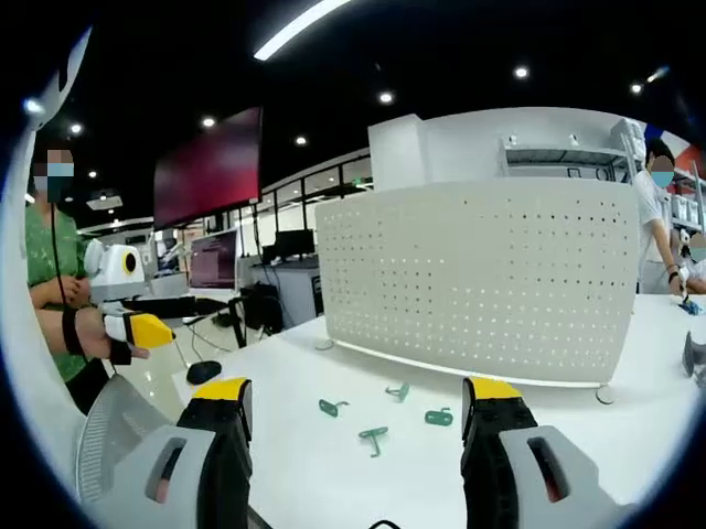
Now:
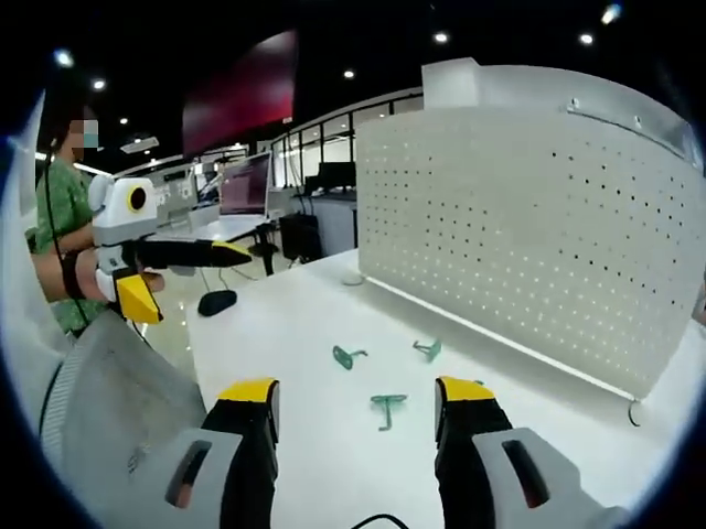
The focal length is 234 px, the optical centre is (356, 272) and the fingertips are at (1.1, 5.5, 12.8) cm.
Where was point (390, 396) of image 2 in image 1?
[375, 430]
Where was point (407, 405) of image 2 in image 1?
[390, 435]
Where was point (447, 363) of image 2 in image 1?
[417, 399]
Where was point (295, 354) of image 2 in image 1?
[286, 410]
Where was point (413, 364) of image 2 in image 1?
[387, 405]
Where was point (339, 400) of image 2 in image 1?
[332, 441]
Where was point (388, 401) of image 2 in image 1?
[374, 434]
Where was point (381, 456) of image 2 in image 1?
[377, 477]
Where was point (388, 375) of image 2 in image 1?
[369, 416]
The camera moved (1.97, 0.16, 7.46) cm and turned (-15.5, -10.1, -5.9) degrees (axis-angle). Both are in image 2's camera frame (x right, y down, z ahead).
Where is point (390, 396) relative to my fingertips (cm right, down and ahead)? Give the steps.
Same point in image 1: (375, 430)
Lens distortion: too large to triangulate
Estimated depth ≈ 24.7 cm
Right of the camera ≈ 4.0 cm
Down from the camera ≈ 14.6 cm
Offset = (right, down, depth) - fingertips = (4.0, 14.6, 24.7) - (1.1, 5.5, 12.8) = (2.9, 9.1, 11.9) cm
Is that point where the fingertips would close? no
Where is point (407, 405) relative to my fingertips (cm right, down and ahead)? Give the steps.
Same point in image 1: (390, 435)
Lens distortion: too large to triangulate
Estimated depth ≈ 24.9 cm
Right of the camera ≈ 6.3 cm
Down from the camera ≈ 16.3 cm
Offset = (right, down, depth) - fingertips = (6.3, 16.3, 24.9) - (1.1, 5.5, 12.8) = (5.2, 10.8, 12.1) cm
Is that point where the fingertips would close? no
